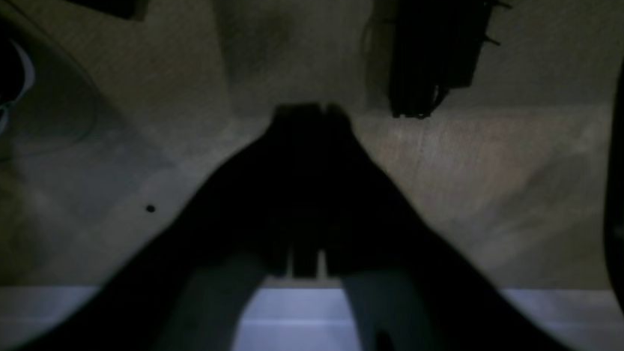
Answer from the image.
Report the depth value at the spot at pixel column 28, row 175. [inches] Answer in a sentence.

The spot at pixel column 28, row 175 lies at roughly 33.2 inches from the camera.

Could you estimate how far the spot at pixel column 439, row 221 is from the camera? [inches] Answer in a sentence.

The estimated depth of the spot at pixel column 439, row 221 from the camera is 38.4 inches.

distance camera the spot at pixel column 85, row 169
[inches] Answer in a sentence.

The range from the camera to the spot at pixel column 85, row 169 is 32.7 inches.

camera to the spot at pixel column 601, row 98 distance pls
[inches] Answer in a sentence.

In this image, the depth of the spot at pixel column 601, row 98 is roughly 29.3 inches.

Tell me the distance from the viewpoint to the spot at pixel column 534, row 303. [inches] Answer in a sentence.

From the viewpoint of this photo, the spot at pixel column 534, row 303 is 46.4 inches away.

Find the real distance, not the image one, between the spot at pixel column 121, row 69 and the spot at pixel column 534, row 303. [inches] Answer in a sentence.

The distance separating the spot at pixel column 121, row 69 and the spot at pixel column 534, row 303 is roughly 47.3 inches.

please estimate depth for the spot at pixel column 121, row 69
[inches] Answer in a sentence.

Along the camera's viewing axis, the spot at pixel column 121, row 69 is 26.4 inches out.

